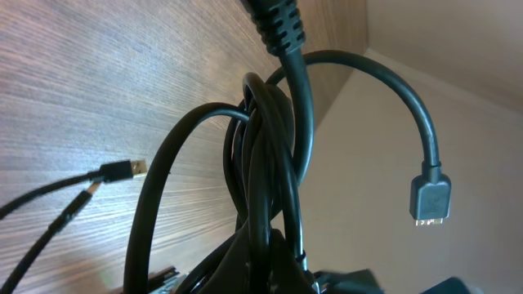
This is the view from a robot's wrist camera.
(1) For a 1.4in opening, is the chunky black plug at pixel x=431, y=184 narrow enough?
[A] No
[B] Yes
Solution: B
